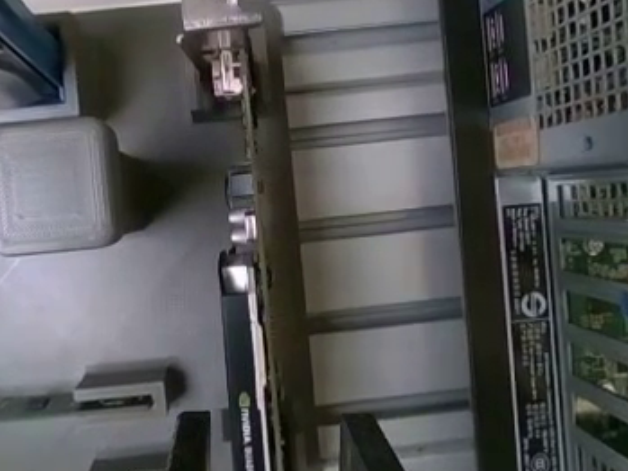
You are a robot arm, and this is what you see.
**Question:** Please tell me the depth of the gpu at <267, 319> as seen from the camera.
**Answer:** about 23 centimetres

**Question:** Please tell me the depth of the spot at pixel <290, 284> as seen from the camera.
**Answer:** about 30 centimetres

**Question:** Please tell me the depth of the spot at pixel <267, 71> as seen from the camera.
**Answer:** about 28 centimetres

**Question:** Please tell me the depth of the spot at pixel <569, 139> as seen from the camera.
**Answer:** about 23 centimetres

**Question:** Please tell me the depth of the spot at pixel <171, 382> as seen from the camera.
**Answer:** about 29 centimetres

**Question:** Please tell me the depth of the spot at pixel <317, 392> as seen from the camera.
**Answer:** about 31 centimetres

